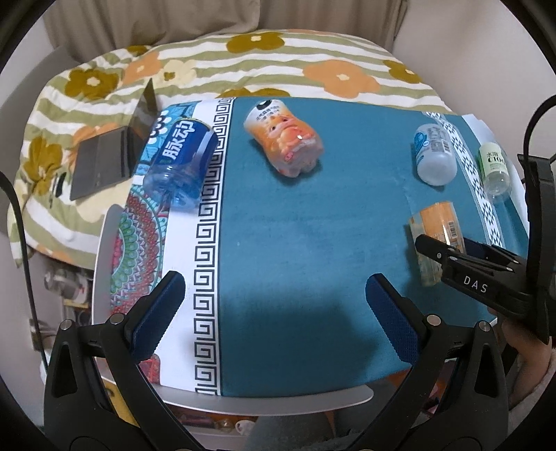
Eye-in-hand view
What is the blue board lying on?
A floral, striped cloth

Along the viewing direction, how far away is the floral quilt at x=243, y=59? No need to be exact.
about 27 in

Identify whichever of the point at x=301, y=67 and the point at x=111, y=156 lies farther from the camera.
the point at x=301, y=67

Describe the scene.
A large blue board with a pale rim and patterned strips on its left side lies on a floral, striped cloth. Several small bottle- or can-like objects in blue, orange, white and pale green are spread over and beside it. Black gripper parts show at the lower edge, and a hand holds a black device on the right.

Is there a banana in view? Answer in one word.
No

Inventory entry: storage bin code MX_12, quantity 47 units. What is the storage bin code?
The storage bin code is MX_12.

